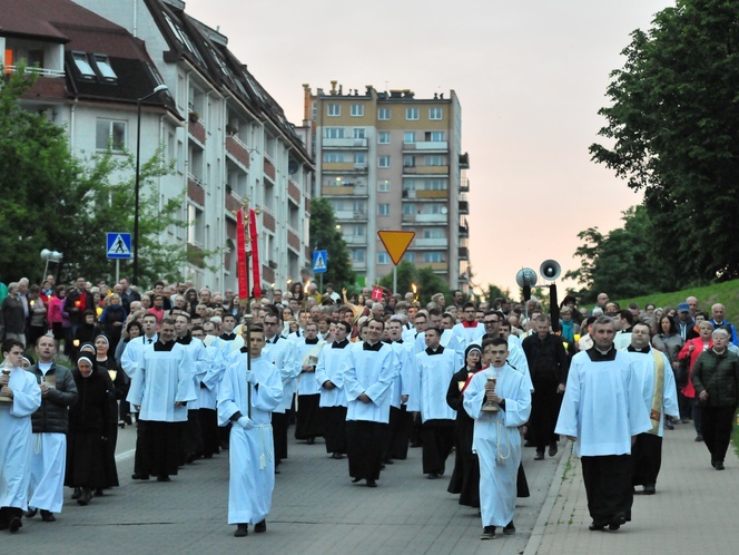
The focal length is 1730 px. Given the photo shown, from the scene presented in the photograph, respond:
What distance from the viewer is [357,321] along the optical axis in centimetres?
2761

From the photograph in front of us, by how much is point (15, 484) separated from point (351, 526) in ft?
10.4

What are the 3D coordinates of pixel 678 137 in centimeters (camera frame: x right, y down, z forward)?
(959, -434, 5396)

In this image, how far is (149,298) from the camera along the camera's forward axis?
97.1ft

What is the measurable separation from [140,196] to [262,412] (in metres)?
38.6

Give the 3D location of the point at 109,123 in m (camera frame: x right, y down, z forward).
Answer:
(-9.84, -5.84, 65.60)

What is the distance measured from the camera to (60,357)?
39.2m

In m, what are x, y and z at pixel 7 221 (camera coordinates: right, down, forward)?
(-9.81, -1.52, 46.91)

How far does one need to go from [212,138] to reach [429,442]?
5571 cm

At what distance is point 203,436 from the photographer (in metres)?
23.4

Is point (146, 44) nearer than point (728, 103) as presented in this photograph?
No

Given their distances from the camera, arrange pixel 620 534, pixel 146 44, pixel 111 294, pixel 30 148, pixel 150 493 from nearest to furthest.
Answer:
pixel 620 534
pixel 150 493
pixel 111 294
pixel 30 148
pixel 146 44

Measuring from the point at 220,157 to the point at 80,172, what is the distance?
25413mm

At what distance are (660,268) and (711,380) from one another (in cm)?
3952

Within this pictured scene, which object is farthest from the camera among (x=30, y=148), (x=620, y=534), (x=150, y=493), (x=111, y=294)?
(x=30, y=148)

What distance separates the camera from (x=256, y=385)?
55.9 feet

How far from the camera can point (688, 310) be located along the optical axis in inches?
1095

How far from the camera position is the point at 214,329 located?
23.7 meters

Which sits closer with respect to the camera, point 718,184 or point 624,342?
point 624,342

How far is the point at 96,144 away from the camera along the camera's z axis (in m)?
65.7

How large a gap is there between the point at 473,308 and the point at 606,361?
1012cm

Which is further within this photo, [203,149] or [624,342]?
[203,149]

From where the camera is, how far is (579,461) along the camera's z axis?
21.7 metres
